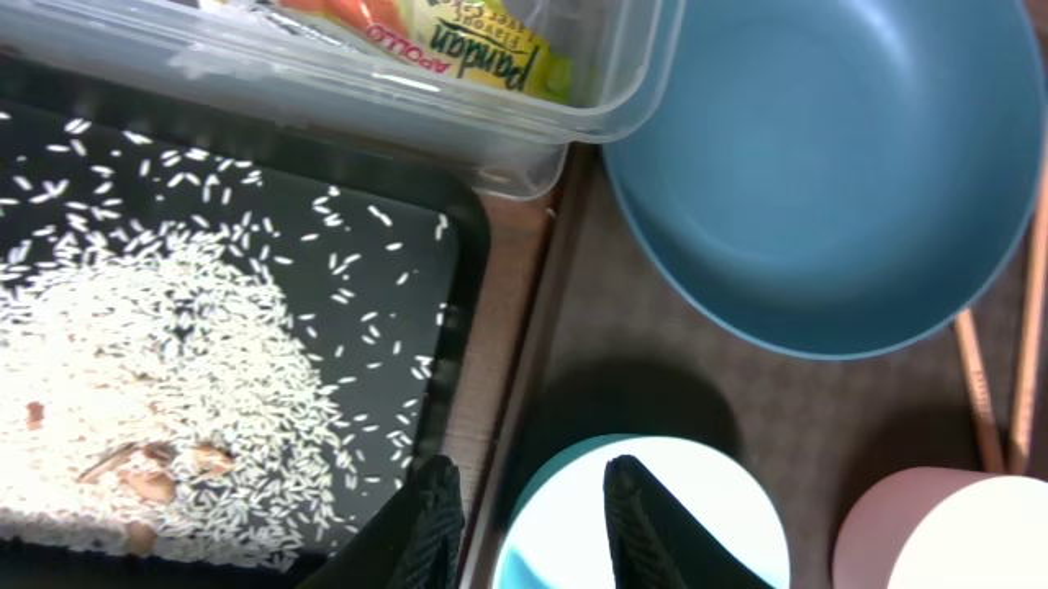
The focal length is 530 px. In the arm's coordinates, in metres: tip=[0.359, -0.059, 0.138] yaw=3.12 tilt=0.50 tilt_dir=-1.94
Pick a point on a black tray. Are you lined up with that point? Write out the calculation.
Black tray: pixel (410, 193)
Spot straight below the gripper: (466, 373)
Gap right in the picture ≈ -0.026 m
Gap up in the picture ≈ 0.077 m
Picture right, in the arm's axes = (cos(yaw), sin(yaw)) = (cos(3.12), sin(3.12)) = (-1.000, 0.022)
Picture up, in the arm's axes = (-sin(yaw), cos(yaw)) = (-0.022, -1.000)
Move = gap right × picture right + gap up × picture up = -0.026 × (-1.000, 0.022) + 0.077 × (-0.022, -1.000) = (0.024, -0.078) m
Goal = tip + move = (0.359, -0.059) + (0.024, -0.078) = (0.383, -0.137) m
Length of the move = √(0.024² + (-0.078)²) = 0.082 m
Lined up (within 0.02 m)? 0.082 ≥ 0.02, so no
